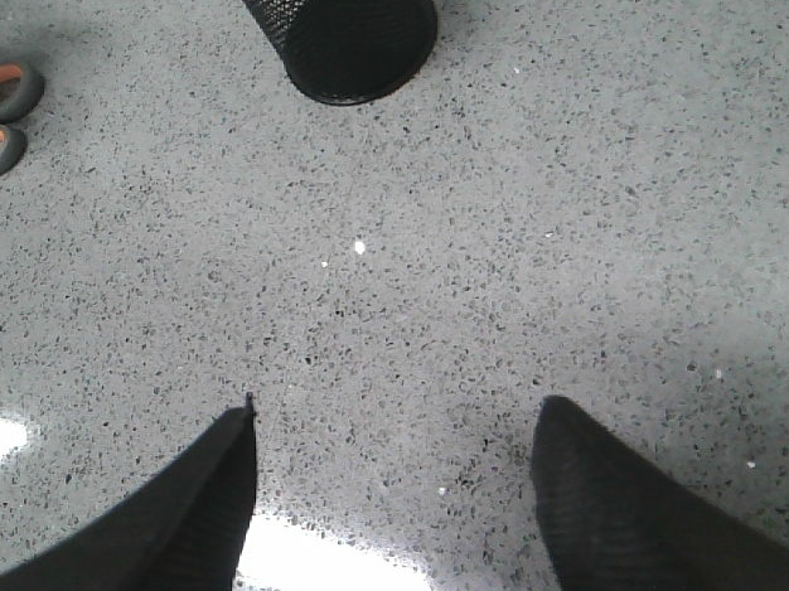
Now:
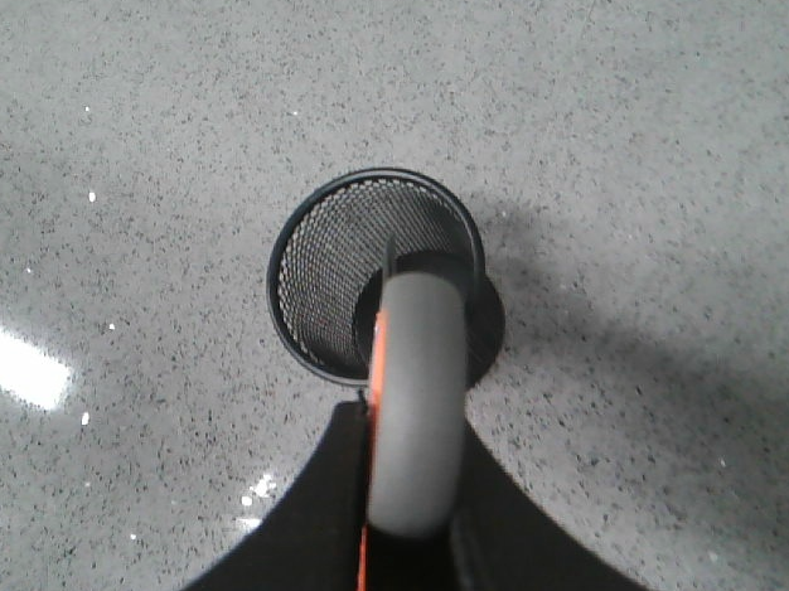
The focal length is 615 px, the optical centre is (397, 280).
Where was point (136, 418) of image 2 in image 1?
[65, 190]
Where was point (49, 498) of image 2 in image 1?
out of view
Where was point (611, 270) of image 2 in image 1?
out of view
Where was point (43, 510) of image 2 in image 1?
out of view
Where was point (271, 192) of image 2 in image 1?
out of view
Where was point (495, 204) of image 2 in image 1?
out of view
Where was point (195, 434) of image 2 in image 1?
[129, 189]
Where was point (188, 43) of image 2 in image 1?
out of view
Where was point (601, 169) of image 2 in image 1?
out of view
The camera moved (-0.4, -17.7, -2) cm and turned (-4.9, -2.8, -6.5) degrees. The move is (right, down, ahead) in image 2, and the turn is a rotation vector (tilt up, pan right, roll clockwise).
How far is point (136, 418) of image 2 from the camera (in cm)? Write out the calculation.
Same point in image 1: (65, 190)
Lens distortion: small
Corrected for the turn = (65, 190) rotated by (4.9, 2.8, 6.5) degrees = (112, 103)
Disparity in y = 103 - 418 = -315 px
Pixels from centre = 103 - 280 = -177 px
Depth = (focal length · move down - pixels from centre · move ahead) / disparity = (615 · (-17.7) - (-177) · (-2)) / (-315) = (-10885.5 - 354) / (-315) = -11239.5 / (-315) = 35.7 cm
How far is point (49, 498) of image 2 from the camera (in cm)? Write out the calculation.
Same point in image 1: out of view, so can't triangulate
Depth ≈ 36.1 cm
